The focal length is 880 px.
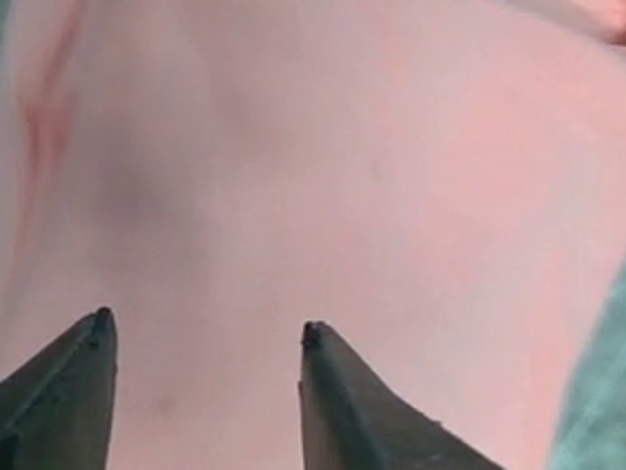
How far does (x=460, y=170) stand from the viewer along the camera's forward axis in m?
0.27

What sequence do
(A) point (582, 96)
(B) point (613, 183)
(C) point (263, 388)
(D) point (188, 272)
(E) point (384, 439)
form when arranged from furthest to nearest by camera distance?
(B) point (613, 183), (A) point (582, 96), (C) point (263, 388), (D) point (188, 272), (E) point (384, 439)

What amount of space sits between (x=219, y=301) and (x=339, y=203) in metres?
0.04

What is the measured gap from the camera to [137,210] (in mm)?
216

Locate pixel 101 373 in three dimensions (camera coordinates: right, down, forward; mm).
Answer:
(-32, 21, 131)

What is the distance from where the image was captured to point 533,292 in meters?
0.31

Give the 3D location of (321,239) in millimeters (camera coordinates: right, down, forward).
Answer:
(2, 1, 247)

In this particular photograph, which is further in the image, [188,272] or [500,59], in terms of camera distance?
[500,59]

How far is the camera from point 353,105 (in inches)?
9.44

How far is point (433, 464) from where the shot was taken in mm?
88

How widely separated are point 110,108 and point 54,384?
0.11 m

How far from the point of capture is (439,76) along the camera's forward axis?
256 mm

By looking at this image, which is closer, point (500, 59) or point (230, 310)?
point (230, 310)

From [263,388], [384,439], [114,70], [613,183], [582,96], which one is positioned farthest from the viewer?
[613,183]

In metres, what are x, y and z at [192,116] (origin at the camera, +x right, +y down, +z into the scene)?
(-0.030, -0.029, 0.213)

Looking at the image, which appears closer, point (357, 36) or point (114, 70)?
point (114, 70)

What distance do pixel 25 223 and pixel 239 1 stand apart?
0.249 feet

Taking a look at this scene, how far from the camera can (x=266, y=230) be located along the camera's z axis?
237mm

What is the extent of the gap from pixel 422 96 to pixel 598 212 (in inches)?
3.64

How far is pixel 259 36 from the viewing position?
215 millimetres

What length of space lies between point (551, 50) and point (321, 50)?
0.09 meters

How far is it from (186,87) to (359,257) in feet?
0.26

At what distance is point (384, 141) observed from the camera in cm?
25.1
